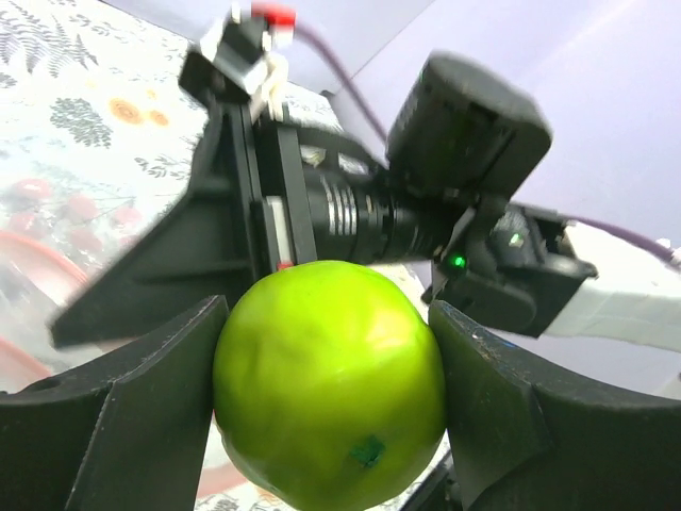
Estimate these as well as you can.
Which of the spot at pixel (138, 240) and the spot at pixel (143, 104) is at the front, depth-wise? spot at pixel (138, 240)
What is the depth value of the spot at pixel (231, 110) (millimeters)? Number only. 187
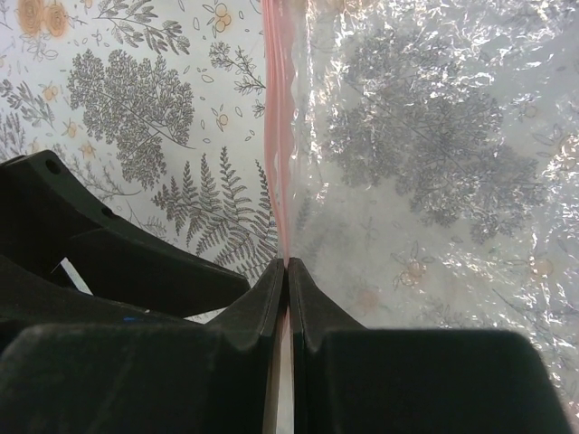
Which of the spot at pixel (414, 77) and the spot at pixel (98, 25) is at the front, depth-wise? spot at pixel (414, 77)
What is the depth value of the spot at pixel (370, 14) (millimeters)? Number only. 196
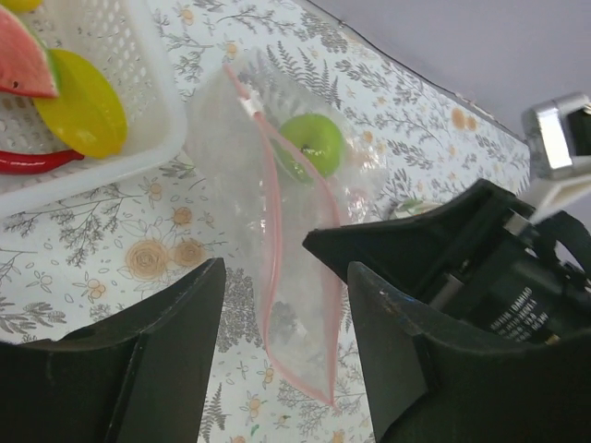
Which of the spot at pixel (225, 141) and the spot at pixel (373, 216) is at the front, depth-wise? spot at pixel (225, 141)
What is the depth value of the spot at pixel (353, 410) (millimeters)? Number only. 469
